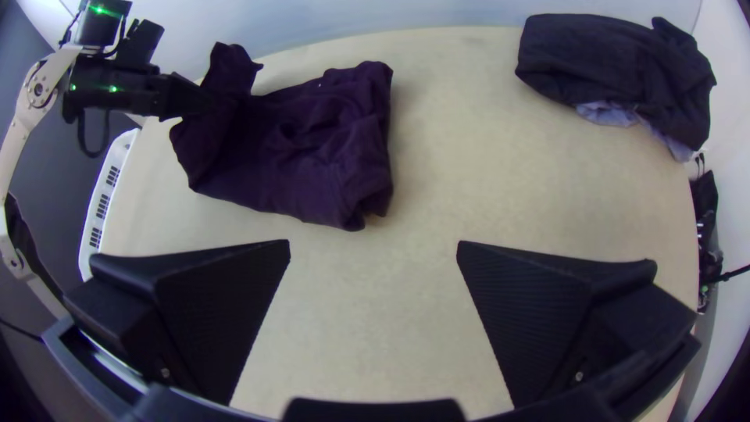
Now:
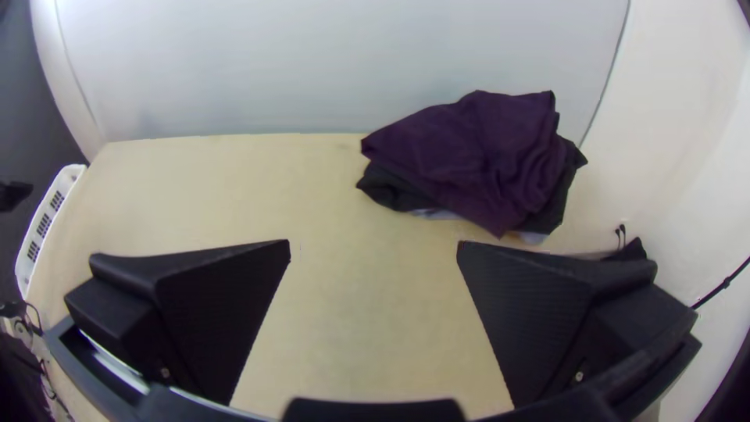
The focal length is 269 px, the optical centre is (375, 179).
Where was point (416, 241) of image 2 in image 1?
[590, 150]
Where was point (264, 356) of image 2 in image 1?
[441, 315]
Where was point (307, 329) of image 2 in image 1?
hidden
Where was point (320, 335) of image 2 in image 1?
hidden
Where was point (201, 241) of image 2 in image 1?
hidden
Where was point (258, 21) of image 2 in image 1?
out of view
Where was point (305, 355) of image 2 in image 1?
hidden
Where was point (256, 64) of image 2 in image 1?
out of view
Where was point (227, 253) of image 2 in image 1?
on the gripper
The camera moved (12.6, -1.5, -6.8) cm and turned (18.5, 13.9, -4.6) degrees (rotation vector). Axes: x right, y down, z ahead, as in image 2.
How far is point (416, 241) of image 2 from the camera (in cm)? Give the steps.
In image 1: (590, 150)
Lens distortion: too large to triangulate
Depth by eye ≈ 34.2 cm
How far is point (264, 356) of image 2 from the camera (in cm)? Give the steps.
In image 1: (441, 315)
Lens distortion: too large to triangulate
Depth by eye ≈ 23.8 cm
